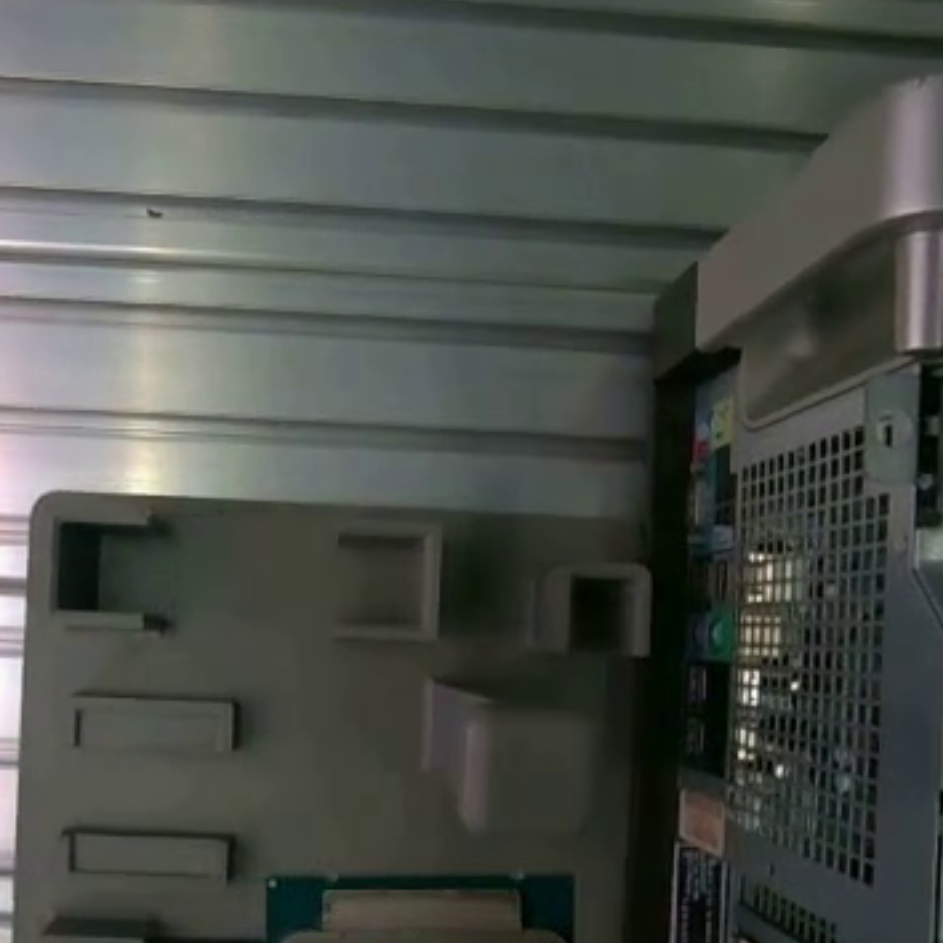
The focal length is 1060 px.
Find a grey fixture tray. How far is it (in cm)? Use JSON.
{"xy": [307, 656], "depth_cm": 37.0}
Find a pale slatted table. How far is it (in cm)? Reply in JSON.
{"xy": [177, 307], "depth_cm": 37.5}
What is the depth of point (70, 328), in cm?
37.3
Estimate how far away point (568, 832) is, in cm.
23.7
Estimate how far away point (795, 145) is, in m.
0.39
